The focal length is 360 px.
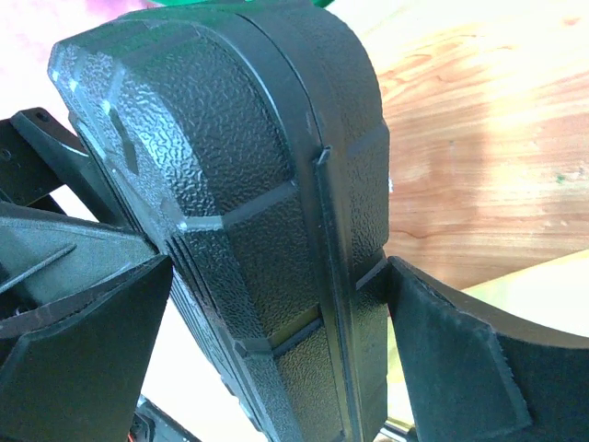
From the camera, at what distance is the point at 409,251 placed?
10.05 inches

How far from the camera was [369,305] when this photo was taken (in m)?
0.126

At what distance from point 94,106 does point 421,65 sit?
236 mm

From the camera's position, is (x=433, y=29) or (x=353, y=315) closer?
(x=353, y=315)

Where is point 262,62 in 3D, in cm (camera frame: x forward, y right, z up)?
(7.9, -0.7, 3.5)

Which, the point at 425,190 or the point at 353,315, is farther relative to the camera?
the point at 425,190

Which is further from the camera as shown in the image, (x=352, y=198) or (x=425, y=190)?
(x=425, y=190)

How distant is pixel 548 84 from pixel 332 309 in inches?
7.56

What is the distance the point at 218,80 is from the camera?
7.7 cm

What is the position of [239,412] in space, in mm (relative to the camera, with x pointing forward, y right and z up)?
(382, -56, -208)

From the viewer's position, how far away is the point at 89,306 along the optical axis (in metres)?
0.091

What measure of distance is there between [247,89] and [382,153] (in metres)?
0.046

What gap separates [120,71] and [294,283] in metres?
0.066

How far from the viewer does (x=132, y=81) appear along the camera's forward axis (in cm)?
7.5

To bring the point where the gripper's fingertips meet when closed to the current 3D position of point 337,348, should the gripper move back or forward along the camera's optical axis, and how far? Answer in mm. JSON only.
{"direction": "back", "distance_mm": 28}

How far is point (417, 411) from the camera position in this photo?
0.111 metres

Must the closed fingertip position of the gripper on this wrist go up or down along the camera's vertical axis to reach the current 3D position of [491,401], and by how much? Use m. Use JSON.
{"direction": "down", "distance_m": 0.017}

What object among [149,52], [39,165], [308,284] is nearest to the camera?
[149,52]

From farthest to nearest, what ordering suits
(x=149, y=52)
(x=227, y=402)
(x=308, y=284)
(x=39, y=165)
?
(x=227, y=402)
(x=39, y=165)
(x=308, y=284)
(x=149, y=52)

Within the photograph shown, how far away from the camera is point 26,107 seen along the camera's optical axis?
29.5cm

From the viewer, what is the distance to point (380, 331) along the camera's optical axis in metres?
0.139

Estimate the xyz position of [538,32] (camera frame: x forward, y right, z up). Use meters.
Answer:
(0.207, 0.144, 0.109)

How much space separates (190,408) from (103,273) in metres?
0.359

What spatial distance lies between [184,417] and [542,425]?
0.497 m

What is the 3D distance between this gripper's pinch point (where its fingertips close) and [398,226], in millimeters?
143

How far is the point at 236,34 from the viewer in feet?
0.263

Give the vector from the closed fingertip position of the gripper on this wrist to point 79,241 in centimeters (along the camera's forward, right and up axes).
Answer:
(1.5, -9.2, 0.9)
